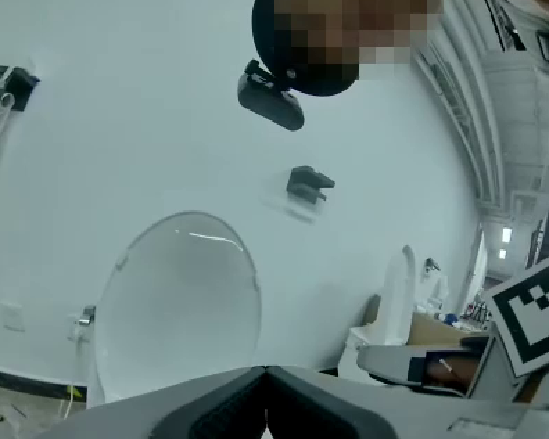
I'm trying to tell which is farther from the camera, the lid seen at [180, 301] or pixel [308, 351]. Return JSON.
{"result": "pixel [308, 351]"}
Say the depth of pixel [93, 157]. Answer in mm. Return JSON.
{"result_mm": 487}
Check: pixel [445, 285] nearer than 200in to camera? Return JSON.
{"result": true}
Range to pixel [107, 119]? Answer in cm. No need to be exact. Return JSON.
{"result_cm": 50}
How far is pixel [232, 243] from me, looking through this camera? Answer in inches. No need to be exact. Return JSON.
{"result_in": 18}
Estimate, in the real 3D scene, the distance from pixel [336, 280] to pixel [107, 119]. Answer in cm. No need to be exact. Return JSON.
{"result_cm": 117}
